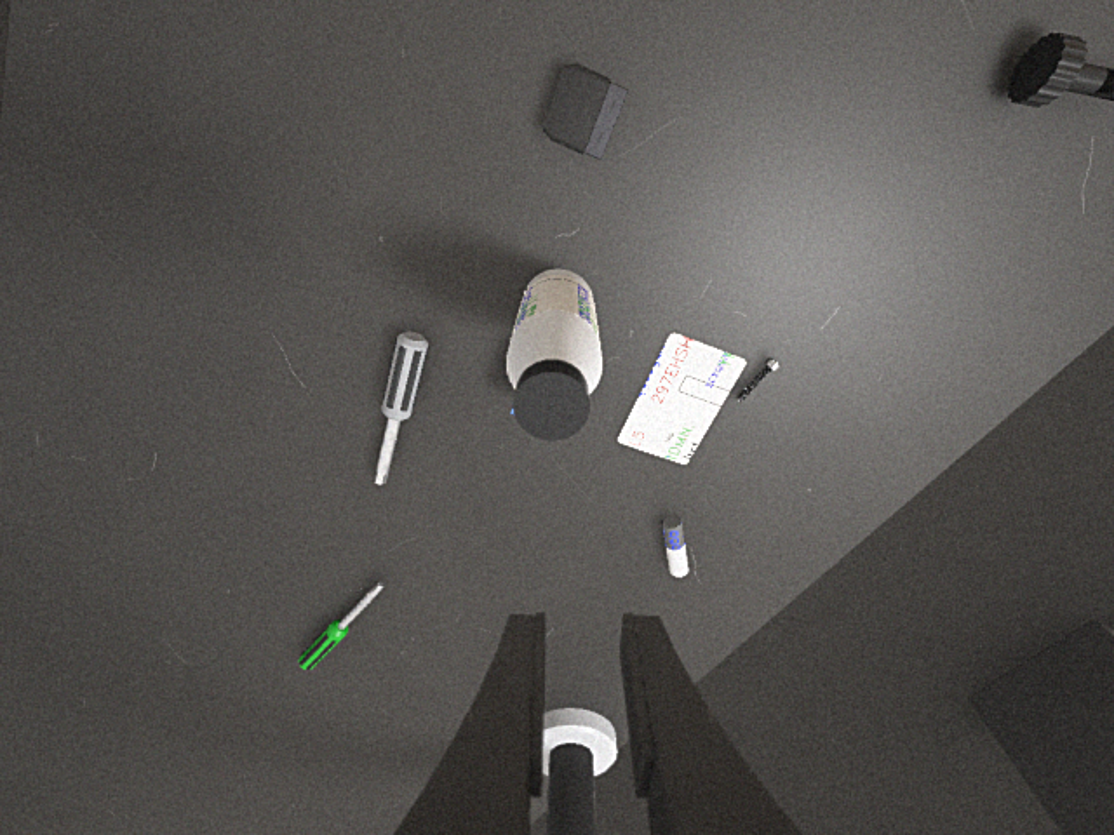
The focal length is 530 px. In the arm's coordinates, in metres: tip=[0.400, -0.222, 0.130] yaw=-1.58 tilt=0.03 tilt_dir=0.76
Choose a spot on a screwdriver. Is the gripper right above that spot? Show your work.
Screwdriver: at (401, 392)
Where the gripper would land: (577, 415)
Error right in the image ~ -0.109 m
Error up in the image ~ -0.049 m (measured in the arm's xy plane; from this camera angle, the point appears above the landing spot)
Image right, in the arm's axes = (cos(yaw), sin(yaw)) = (cos(-1.58), sin(-1.58)) = (-0.009, -1.000)
Image up, in the arm's axes = (-sin(yaw), cos(yaw)) = (1.000, -0.009)
Move = error right * image right + error up * image up = -0.109 * (-0.009, -1.000) + (-0.049) * (1.000, -0.009) = (-0.048, 0.109) m
New position = tip + move = (0.400, -0.222) + (-0.048, 0.109) = (0.352, -0.113) m
Distance to move = sqrt((-0.048)**2 + 0.109**2) = 0.119 m
Lined up (within 0.02 m)? 0.119 >= 0.02, so no
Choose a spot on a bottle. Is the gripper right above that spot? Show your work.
Bottle: at (554, 355)
Where the gripper would land: (577, 415)
Error right in the image ~ -0.009 m
Error up in the image ~ 0.018 m
Image right, in the arm's axes = (cos(yaw), sin(yaw)) = (cos(-1.58), sin(-1.58)) = (-0.009, -1.000)
Image up, in the arm's axes = (-sin(yaw), cos(yaw)) = (1.000, -0.009)
Move = error right * image right + error up * image up = -0.009 * (-0.009, -1.000) + 0.018 * (1.000, -0.009) = (0.018, 0.009) m
New position = tip + move = (0.400, -0.222) + (0.018, 0.009) = (0.418, -0.213) m
Distance to move = sqrt(0.018**2 + 0.009**2) = 0.02012 m
Lined up (within 0.02 m)? 0.02012 >= 0.02, so no
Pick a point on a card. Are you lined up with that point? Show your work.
Card: at (681, 399)
Where the gripper would land: (577, 415)
Error right in the image ~ 0.074 m
Error up in the image ~ -0.059 m (measured in the arm's xy plane; from this camera angle, the point appears above the landing spot)
Image right, in the arm's axes = (cos(yaw), sin(yaw)) = (cos(-1.58), sin(-1.58)) = (-0.009, -1.000)
Image up, in the arm's axes = (-sin(yaw), cos(yaw)) = (1.000, -0.009)
Move = error right * image right + error up * image up = 0.074 * (-0.009, -1.000) + (-0.059) * (1.000, -0.009) = (-0.060, -0.073) m
New position = tip + move = (0.400, -0.222) + (-0.060, -0.073) = (0.340, -0.295) m
Distance to move = sqrt((-0.060)**2 + (-0.073)**2) = 0.094 m
Lined up (within 0.02 m)? 0.094 >= 0.02, so no
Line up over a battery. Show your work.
Battery: at (676, 545)
Where the gripper would land: (577, 415)
Error right in the image ~ 0.082 m
Error up in the image ~ -0.174 m
Image right, in the arm's axes = (cos(yaw), sin(yaw)) = (cos(-1.58), sin(-1.58)) = (-0.009, -1.000)
Image up, in the arm's axes = (-sin(yaw), cos(yaw)) = (1.000, -0.009)
Move = error right * image right + error up * image up = 0.082 * (-0.009, -1.000) + (-0.174) * (1.000, -0.009) = (-0.175, -0.080) m
New position = tip + move = (0.400, -0.222) + (-0.175, -0.080) = (0.225, -0.302) m
Distance to move = sqrt((-0.175)**2 + (-0.080)**2) = 0.192 m
Already lined up (within 0.02 m)? 0.192 >= 0.02, so no
